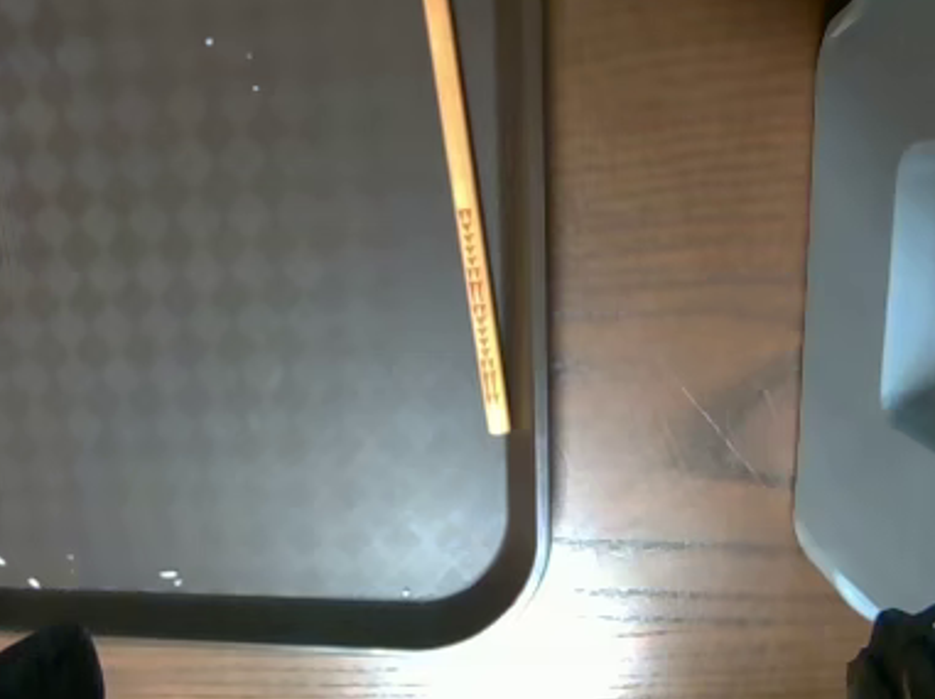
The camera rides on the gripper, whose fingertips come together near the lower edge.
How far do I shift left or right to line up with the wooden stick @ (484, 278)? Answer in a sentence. It comes to 0.5cm right.
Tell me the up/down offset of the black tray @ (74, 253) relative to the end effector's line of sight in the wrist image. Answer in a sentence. Jog 0.3cm up.
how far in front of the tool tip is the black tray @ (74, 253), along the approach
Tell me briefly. Around 19.4cm forward.
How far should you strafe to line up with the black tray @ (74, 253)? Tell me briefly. Just about 13.4cm left.
